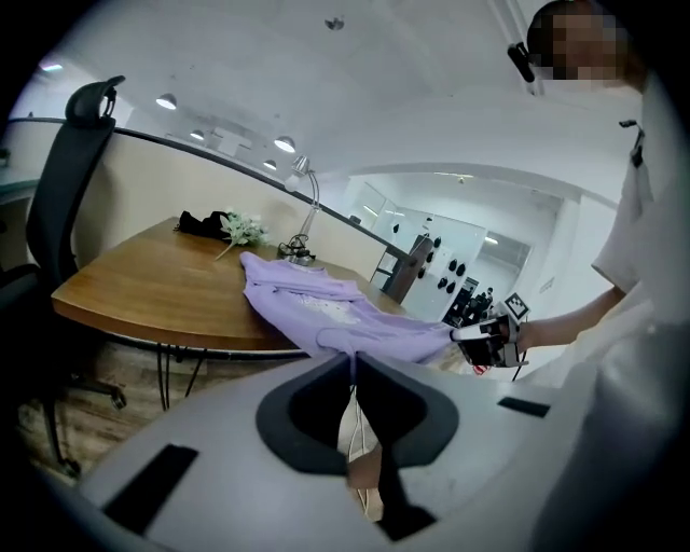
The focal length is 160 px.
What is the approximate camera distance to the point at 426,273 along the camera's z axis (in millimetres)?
3388

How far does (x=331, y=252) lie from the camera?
0.934 meters

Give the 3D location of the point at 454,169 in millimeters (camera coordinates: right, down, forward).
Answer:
(1187, -1172, 1461)

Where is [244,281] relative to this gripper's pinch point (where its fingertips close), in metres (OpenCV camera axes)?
(-0.249, -0.034, 0.226)

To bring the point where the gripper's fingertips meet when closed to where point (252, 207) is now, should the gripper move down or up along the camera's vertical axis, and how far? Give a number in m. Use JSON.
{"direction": "up", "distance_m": 0.340}

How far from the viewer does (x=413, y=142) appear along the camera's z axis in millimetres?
1815

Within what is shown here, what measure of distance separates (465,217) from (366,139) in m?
2.543

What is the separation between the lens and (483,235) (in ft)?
8.677

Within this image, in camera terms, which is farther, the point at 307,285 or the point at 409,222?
the point at 409,222

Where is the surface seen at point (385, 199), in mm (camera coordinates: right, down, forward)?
(990, -2008, 4153)

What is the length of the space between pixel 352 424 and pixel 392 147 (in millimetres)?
3211

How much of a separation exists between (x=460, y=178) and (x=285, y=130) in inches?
166.59

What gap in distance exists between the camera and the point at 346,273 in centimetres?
91.2

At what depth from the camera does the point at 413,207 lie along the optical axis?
3.835 meters

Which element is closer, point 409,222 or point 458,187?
point 458,187

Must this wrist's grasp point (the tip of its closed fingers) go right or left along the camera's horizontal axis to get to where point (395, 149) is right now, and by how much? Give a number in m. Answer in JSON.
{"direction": "right", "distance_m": 0.685}

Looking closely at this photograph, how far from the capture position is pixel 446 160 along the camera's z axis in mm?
1437

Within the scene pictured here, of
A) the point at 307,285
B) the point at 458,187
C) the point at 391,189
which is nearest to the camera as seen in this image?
the point at 307,285

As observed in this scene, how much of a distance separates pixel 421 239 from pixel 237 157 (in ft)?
18.574

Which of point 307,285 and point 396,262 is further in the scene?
point 396,262

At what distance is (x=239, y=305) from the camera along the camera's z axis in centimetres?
26.0

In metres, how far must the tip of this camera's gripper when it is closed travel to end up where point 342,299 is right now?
0.372

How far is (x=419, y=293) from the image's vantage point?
134.07 inches

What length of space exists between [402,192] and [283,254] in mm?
4412

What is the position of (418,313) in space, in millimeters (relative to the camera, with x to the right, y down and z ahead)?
(1521, 865, 3335)

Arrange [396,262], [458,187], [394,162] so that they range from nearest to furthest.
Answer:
[396,262] < [394,162] < [458,187]

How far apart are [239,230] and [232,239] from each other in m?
0.053
